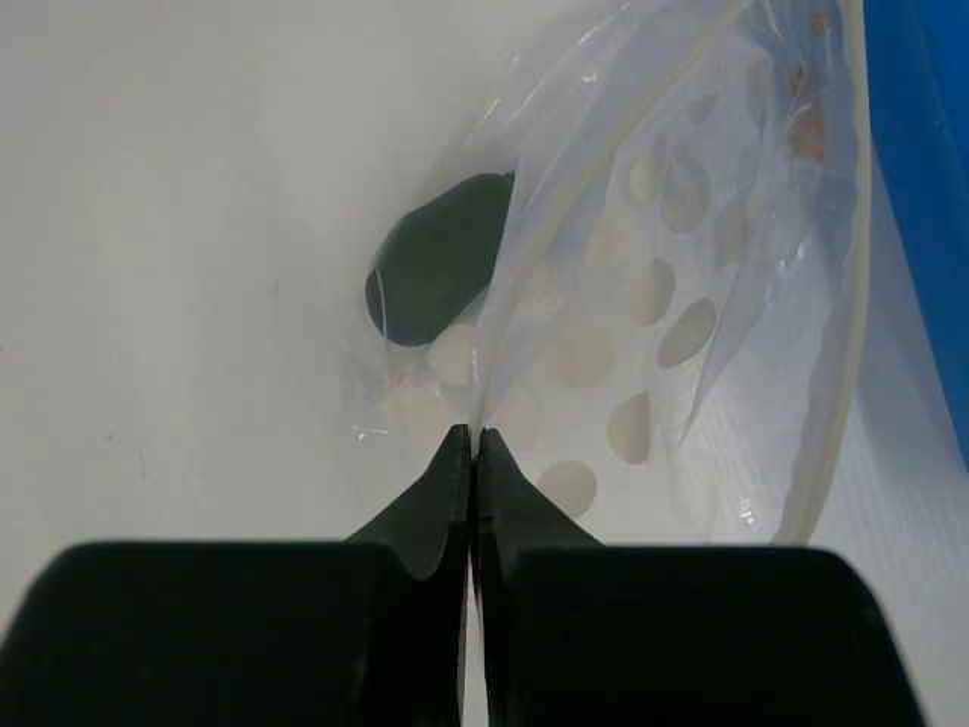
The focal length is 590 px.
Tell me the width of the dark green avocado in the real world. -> 6.3 centimeters
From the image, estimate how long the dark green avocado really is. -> 11.0 centimeters
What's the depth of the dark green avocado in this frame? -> 32.8 centimeters
